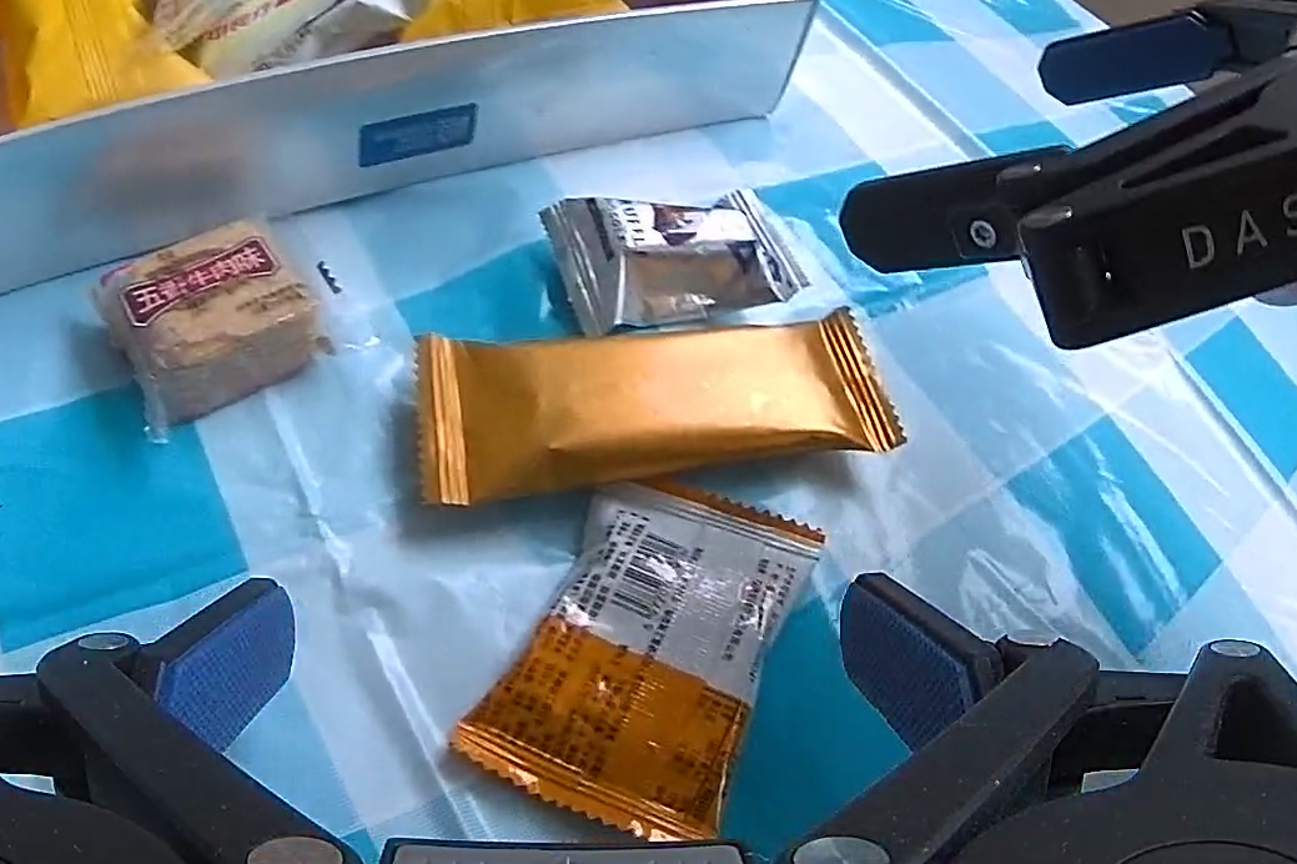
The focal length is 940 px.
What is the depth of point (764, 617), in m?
0.179
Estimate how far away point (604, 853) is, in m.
0.062
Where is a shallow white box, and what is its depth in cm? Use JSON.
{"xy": [371, 139], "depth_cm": 22.2}
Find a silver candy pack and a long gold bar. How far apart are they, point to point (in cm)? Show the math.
Silver candy pack: pixel (677, 260), depth ≈ 21.5 cm
Long gold bar: pixel (646, 407), depth ≈ 19.5 cm
Gap across the image ≈ 3.4 cm
Depth gap = 21.5 - 19.5 = 2.0 cm
Total distance = √(gap across the image² + depth gap²) = √(3.4² + 2.0²) = 3.9 cm
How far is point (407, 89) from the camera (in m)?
0.215
